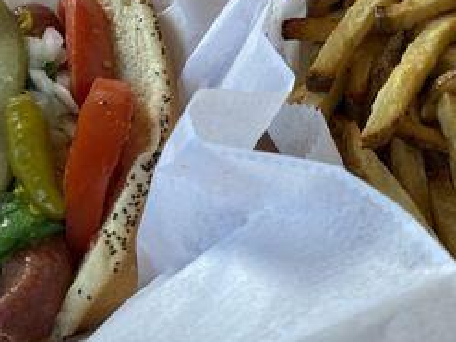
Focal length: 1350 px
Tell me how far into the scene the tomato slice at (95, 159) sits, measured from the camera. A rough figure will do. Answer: Maybe 51cm.
